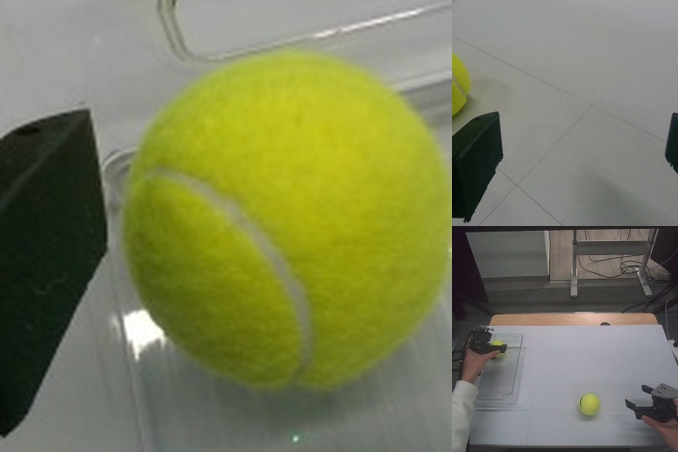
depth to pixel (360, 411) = 148 millimetres
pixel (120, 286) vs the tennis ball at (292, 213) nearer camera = the tennis ball at (292, 213)
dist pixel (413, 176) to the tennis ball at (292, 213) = 22 millimetres
